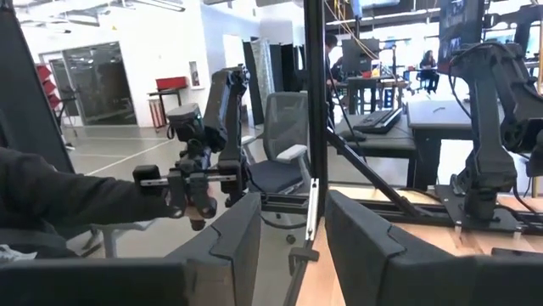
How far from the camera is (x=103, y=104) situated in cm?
597.9

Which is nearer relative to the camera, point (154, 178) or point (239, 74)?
point (154, 178)

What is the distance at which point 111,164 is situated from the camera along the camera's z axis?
4.16 meters

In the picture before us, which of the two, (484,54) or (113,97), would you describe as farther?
(113,97)

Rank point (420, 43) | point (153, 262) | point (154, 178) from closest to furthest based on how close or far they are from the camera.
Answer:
1. point (153, 262)
2. point (154, 178)
3. point (420, 43)

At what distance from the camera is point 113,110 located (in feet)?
19.83

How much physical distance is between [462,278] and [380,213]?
71.3 centimetres

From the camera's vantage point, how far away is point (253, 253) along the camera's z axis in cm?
7.9

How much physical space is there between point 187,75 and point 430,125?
588.2cm

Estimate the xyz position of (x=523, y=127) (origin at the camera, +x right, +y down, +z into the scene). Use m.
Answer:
(0.429, -0.046, 0.459)

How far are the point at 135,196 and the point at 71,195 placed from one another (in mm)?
132

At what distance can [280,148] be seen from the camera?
2200 millimetres

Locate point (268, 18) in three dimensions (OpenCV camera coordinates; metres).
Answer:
(-0.014, -2.976, 5.965)

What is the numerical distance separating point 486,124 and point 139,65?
21.451ft

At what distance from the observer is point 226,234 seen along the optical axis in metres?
0.07

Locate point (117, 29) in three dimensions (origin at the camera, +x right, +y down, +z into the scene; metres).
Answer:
(-3.177, -2.629, 5.704)

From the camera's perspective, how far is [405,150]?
41.54 inches

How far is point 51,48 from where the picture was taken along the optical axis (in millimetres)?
5512

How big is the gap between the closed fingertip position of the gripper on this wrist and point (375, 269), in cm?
4.5

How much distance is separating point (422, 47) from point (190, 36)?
448.4 cm

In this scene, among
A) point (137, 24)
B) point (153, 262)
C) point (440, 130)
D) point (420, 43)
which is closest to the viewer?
point (153, 262)

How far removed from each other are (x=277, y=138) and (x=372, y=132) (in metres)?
1.09

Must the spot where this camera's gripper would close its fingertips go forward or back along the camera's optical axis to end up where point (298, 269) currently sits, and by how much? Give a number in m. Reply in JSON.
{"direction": "forward", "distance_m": 0.443}

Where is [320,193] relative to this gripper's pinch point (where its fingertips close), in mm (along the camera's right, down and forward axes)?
(122, 81, 605)

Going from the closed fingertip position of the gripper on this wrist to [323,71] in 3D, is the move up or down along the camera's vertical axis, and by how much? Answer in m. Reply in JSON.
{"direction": "up", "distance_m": 0.206}

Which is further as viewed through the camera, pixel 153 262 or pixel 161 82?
pixel 161 82

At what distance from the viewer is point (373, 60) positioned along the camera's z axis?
3.92 m
